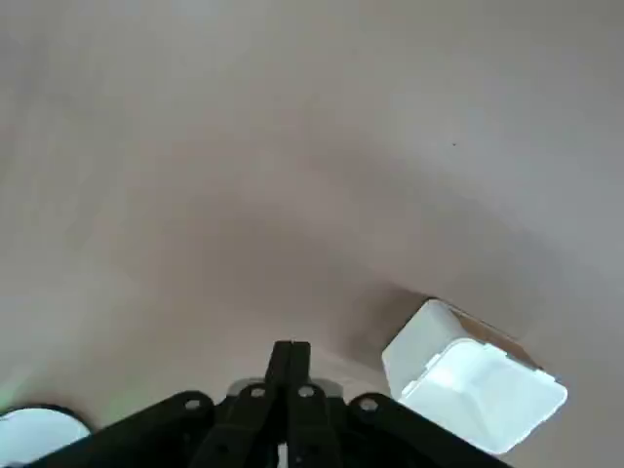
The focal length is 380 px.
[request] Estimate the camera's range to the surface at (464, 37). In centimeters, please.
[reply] 41.8 centimeters
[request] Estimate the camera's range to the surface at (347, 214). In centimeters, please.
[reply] 49.6 centimeters
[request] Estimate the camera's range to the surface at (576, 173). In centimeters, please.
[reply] 49.7 centimeters
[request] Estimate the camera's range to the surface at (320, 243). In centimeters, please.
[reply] 51.1 centimeters
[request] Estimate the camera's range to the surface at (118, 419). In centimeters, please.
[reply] 61.4 centimeters
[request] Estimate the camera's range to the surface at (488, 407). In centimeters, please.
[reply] 61.4 centimeters
